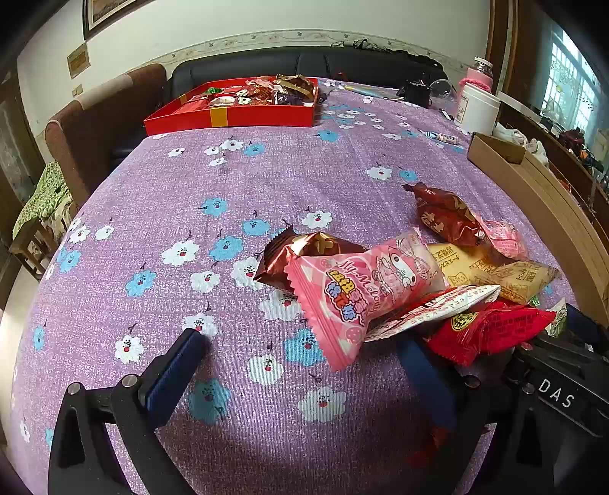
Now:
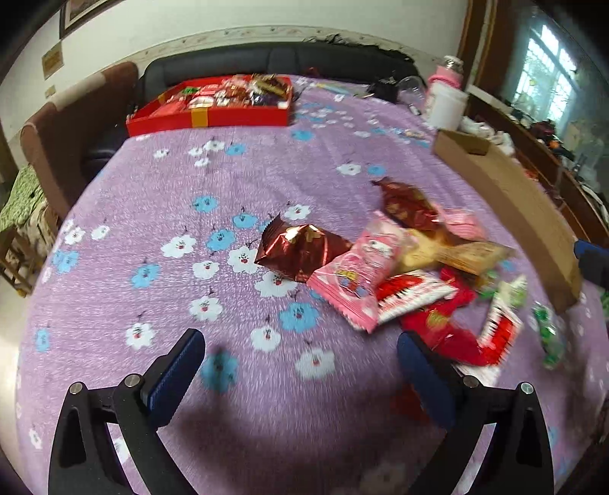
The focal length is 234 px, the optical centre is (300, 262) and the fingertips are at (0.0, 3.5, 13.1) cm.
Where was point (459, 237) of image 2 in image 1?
[501, 255]
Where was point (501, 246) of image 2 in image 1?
[544, 267]
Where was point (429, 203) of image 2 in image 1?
[470, 214]
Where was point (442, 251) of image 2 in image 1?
[482, 274]
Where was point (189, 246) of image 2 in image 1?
[191, 253]
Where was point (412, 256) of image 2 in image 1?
[449, 277]
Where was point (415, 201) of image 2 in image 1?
[454, 211]
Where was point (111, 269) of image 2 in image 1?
[109, 272]
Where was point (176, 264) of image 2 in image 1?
[174, 273]
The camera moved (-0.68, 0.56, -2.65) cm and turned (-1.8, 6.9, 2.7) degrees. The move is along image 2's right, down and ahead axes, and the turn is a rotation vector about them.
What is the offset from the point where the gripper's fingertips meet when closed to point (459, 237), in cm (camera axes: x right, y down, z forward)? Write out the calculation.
Match in image 1: (501, 255)
Lens distortion: too large to triangulate
Estimated depth ~ 15.9 cm
Right of the camera ~ 13.0 cm
Down from the camera ~ -2.1 cm
Offset = (right, down, depth) - fingertips = (13.0, -2.1, 15.9) - (0.0, 3.5, 13.1) = (13.0, -5.6, 2.8) cm
Between the fingers? no
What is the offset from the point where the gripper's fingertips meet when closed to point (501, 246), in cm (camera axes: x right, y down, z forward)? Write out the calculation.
Match in image 1: (544, 267)
Lens distortion: too large to triangulate
Estimated depth ~ 15.1 cm
Right of the camera ~ 17.9 cm
Down from the camera ~ -1.4 cm
Offset = (right, down, depth) - fingertips = (17.9, -1.4, 15.1) - (0.0, 3.5, 13.1) = (17.9, -4.9, 2.0) cm
Between the fingers? no
